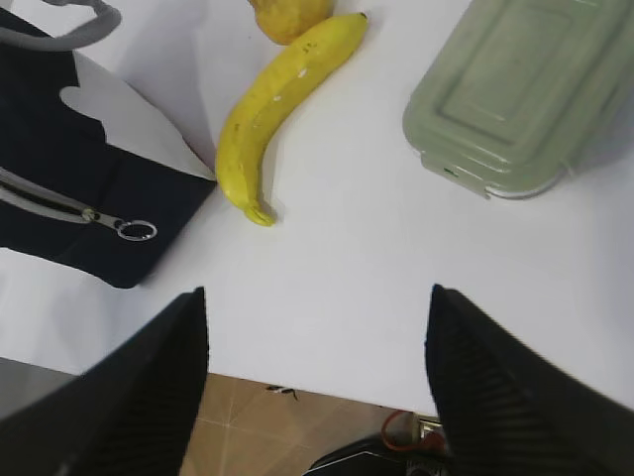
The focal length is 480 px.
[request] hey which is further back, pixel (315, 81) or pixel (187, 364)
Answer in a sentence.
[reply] From the camera's viewpoint, the farther of pixel (315, 81) and pixel (187, 364) is pixel (315, 81).
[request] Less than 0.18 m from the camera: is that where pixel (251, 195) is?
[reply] no
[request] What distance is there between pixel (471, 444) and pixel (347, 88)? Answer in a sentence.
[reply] The segment joining pixel (471, 444) and pixel (347, 88) has a length of 0.355 m.
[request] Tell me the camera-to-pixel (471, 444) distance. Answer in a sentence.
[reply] Along the camera's viewing axis, pixel (471, 444) is 0.093 m out.
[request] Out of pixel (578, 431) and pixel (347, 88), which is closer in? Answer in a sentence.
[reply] Of pixel (578, 431) and pixel (347, 88), nearest the camera position is pixel (578, 431).
